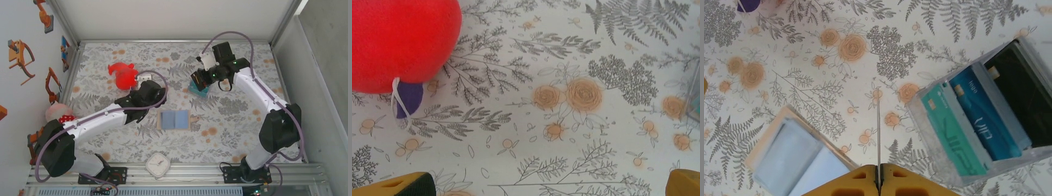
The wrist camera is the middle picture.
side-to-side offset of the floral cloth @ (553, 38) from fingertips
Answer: right: 0.6 cm
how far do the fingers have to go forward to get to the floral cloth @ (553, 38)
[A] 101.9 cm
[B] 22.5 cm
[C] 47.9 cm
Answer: [B] 22.5 cm
